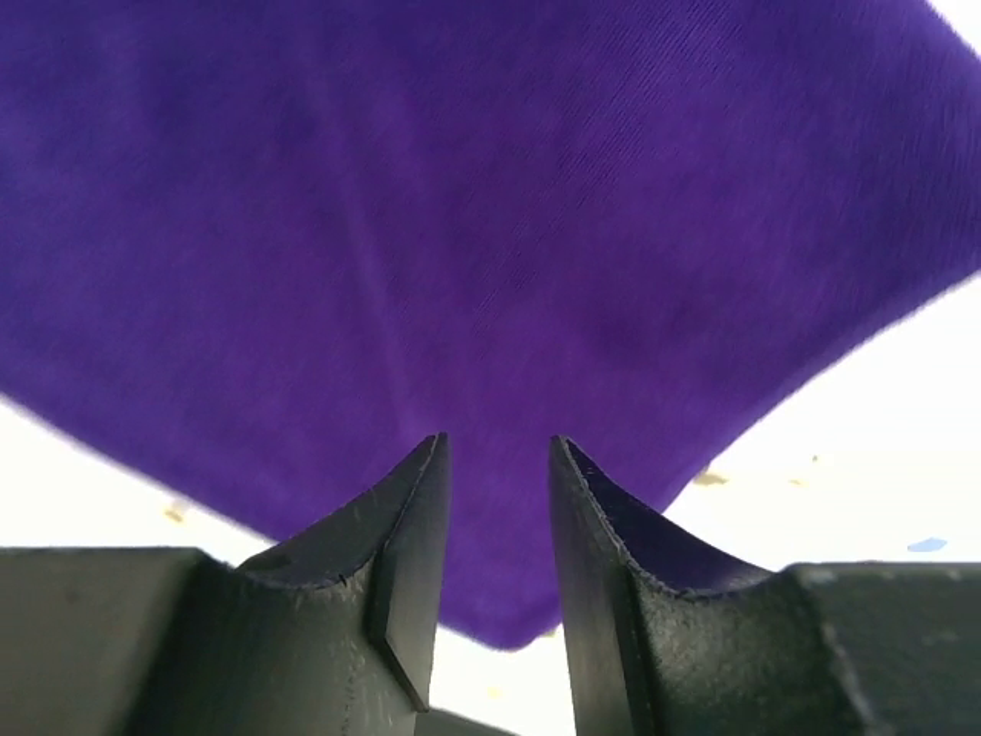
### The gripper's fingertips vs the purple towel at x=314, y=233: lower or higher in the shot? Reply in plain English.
In the shot, the gripper's fingertips appear lower than the purple towel at x=314, y=233.

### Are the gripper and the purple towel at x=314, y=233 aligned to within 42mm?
No

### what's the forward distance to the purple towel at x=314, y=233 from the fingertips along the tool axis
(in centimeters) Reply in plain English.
Depth-wise, along the approach, the purple towel at x=314, y=233 lies in front of the fingers by 7.8cm.

